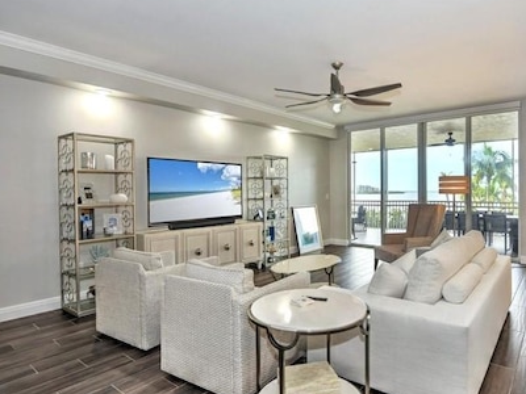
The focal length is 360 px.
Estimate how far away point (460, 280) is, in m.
2.270
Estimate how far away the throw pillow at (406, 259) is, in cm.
279.7
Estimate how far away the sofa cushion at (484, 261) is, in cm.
310.9
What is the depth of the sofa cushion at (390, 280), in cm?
239.5
